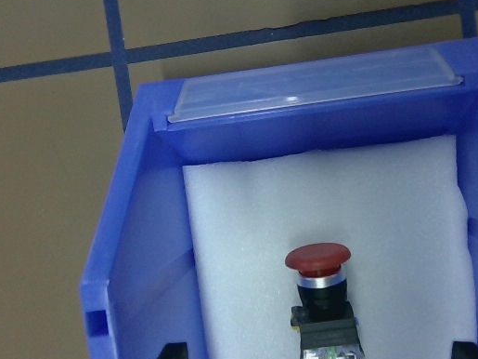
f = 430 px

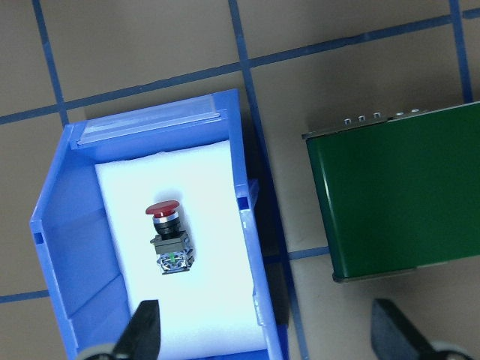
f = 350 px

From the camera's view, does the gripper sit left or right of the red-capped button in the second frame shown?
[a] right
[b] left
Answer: [a] right
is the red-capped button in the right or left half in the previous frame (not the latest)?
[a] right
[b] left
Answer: [a] right
